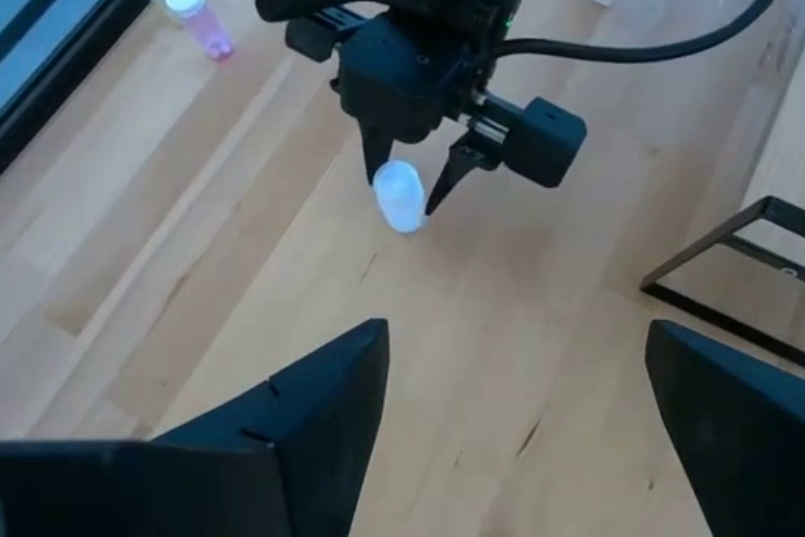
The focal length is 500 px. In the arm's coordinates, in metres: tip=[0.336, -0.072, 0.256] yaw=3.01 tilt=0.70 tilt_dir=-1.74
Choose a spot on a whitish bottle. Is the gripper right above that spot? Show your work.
Whitish bottle: pixel (400, 196)
Where the gripper would land: (471, 415)
Offset right in the image: about -0.051 m
Offset up in the image: about 0.144 m
Image right, in the arm's axes = (cos(yaw), sin(yaw)) = (cos(3.01), sin(3.01)) = (-0.991, 0.131)
Image up, in the arm's axes = (-sin(yaw), cos(yaw)) = (-0.131, -0.991)
Move = offset right * image right + offset up * image up = -0.051 * (-0.991, 0.131) + 0.144 * (-0.131, -0.991) = (0.032, -0.149) m
Goal = tip + move = (0.336, -0.072) + (0.032, -0.149) = (0.368, -0.221) m
Distance to move = sqrt(0.032^2 + (-0.149)^2) = 0.152 m
Lined up (within 0.02 m)? 0.152 >= 0.02, so no
